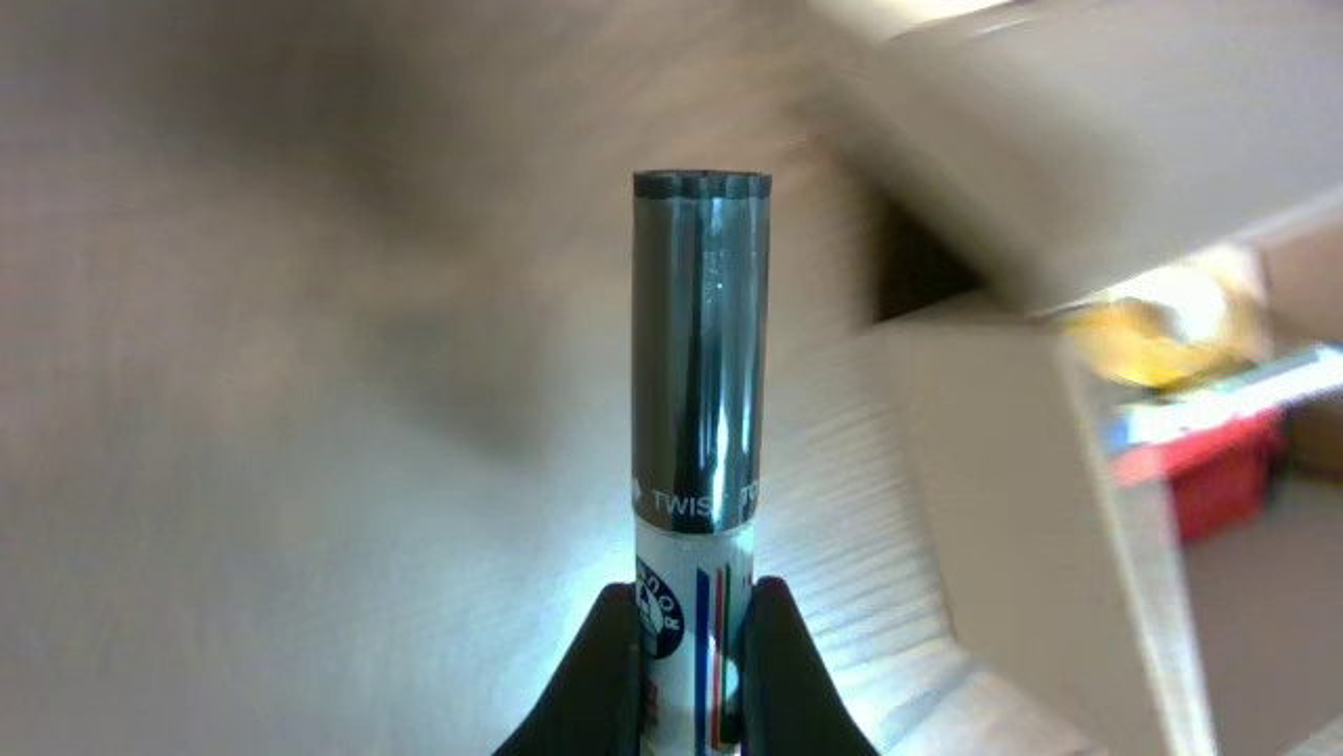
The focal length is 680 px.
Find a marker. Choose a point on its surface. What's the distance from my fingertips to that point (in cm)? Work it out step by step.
Where the fingertips would meet: at (670, 619), depth ~ 9.5 cm
Marker: at (701, 208), depth ~ 6.8 cm
Forward = object depth - fingertip depth = 6.8 - 9.5 = -2.7 cm
Right of the fingertips ~ 0.3 cm
Down from the fingertips ~ -5.1 cm
Straight-line distance = sqrt(forward**2 + right**2 + down**2) = sqrt((-2.7)**2 + 0.3**2 + (-5.1)**2) = 5.8 cm
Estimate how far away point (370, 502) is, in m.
0.21
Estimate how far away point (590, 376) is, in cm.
22.3
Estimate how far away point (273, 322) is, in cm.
19.6
